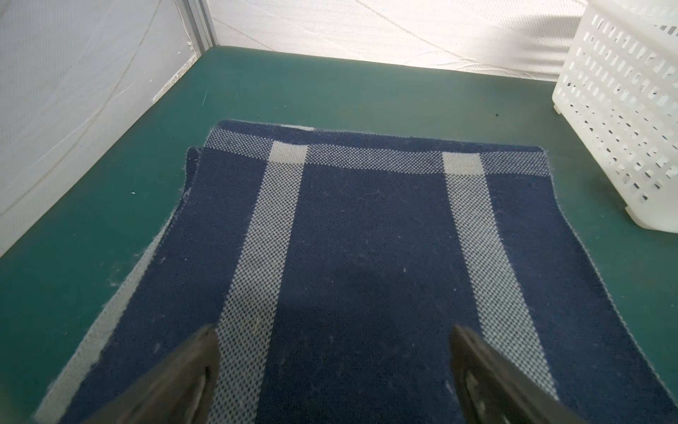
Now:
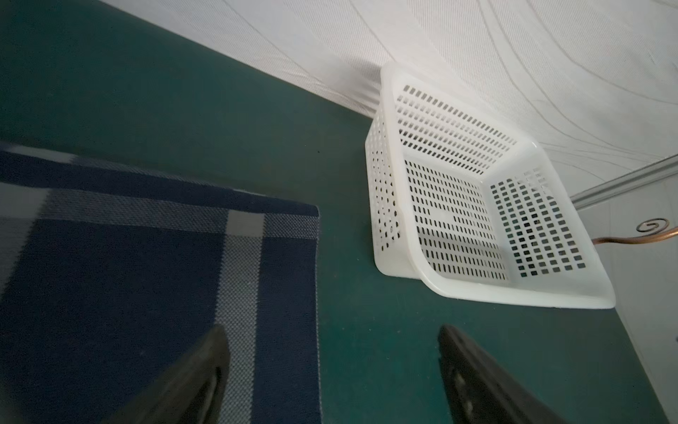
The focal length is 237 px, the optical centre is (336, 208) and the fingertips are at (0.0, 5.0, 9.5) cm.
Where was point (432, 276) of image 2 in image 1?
out of view
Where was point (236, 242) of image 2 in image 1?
[458, 180]
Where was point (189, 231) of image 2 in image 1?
[409, 173]
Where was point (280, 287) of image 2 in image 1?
[523, 224]
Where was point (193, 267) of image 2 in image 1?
[424, 201]
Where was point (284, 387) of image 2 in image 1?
[582, 342]
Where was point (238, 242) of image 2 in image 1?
[460, 180]
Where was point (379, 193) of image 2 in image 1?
[609, 134]
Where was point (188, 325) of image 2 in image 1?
[437, 253]
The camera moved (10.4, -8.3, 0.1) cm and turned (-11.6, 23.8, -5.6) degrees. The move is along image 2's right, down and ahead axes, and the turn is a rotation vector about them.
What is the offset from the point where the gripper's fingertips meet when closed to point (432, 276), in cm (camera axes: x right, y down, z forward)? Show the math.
Same point in image 1: out of view, so can't triangulate
Depth ≈ 18.1 cm
Right of the camera ≈ 7.3 cm
Down from the camera ≈ 4.8 cm
Offset = (right, down, depth) − fingertips = (7.3, 4.8, 18.1) − (0.0, 5.0, 9.5) = (7.3, -0.2, 8.6) cm
Would the fingertips close on that exact spot? no
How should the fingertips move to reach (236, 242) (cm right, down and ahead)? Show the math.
Same point in image 1: (458, 180)
Lens distortion: small
Without the rotation = (458, 180) rotated by (11.6, -23.8, 5.6) degrees = (357, 142)
Shift in x = 357 − 236 = 121 px
Pixels from centre = 357 − 336 = 21 px
Depth = (focal length × move right − pixels from centre × move ahead) / shift = (237 × 10.4 − 21 × 0.1) / 121 = (2464.8 − 2.1) / 121 = 2462.7 / 121 = 20.4 cm
Right of the camera ≈ -8.6 cm
Down from the camera ≈ 2.7 cm
Offset = (right, down, depth) − fingertips = (-8.6, 2.7, 20.4) − (0.0, 5.0, 9.5) = (-8.6, -2.3, 10.9) cm
Would the fingertips close on that exact spot? no
